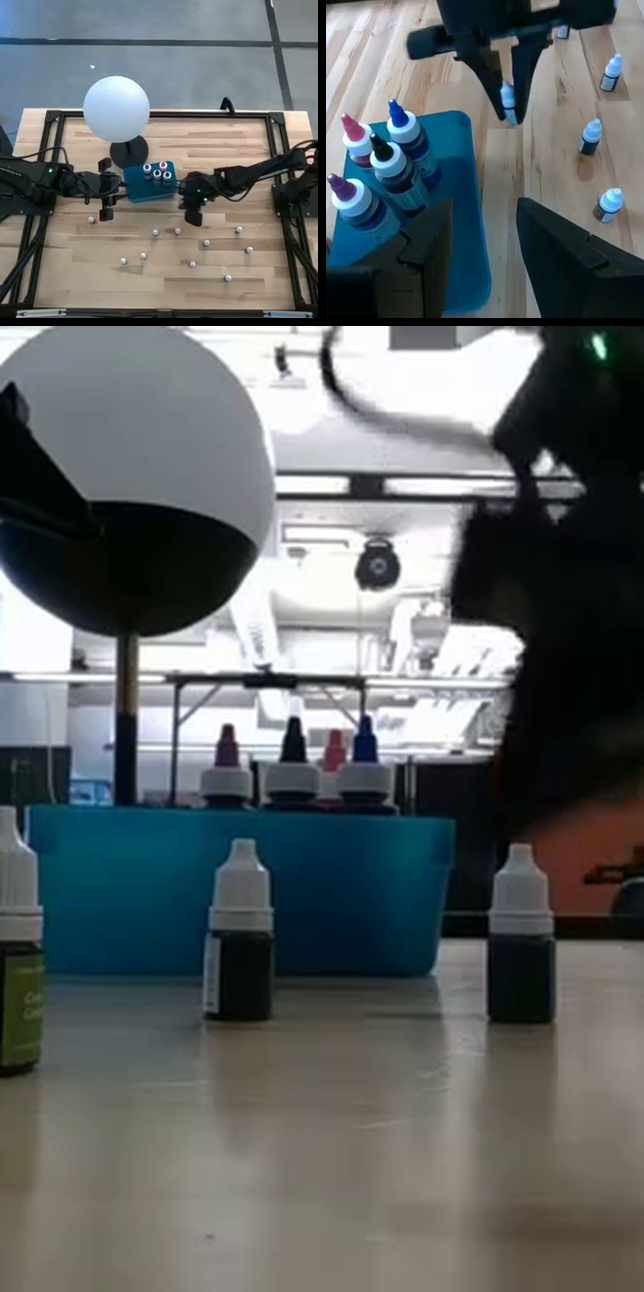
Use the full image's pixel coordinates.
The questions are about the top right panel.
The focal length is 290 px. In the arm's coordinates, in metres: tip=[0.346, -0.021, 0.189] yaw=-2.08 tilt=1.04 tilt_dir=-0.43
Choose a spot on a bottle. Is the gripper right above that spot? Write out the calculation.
Bottle: at (508, 99)
Going straight down, the gripper lands at: (503, 313)
Gap right in the picture: about 0.022 m
Gap up in the picture: about 0.174 m
Picture right, in the arm's axes = (cos(yaw), sin(yaw)) = (cos(-2.08), sin(-2.08)) = (-0.487, -0.873)
Picture up, in the arm's axes = (-sin(yaw), cos(yaw)) = (0.873, -0.487)
Move = gap right * picture right + gap up * picture up = 0.022 * (-0.487, -0.873) + 0.174 * (0.873, -0.487) = (0.141, -0.104) m
Goal = tip + move = (0.346, -0.021) + (0.141, -0.104) = (0.487, -0.125) m
Distance to move = sqrt(0.141^2 + (-0.104)^2) = 0.175 m
Lined up (within 0.02 m)? 0.175 >= 0.02, so no
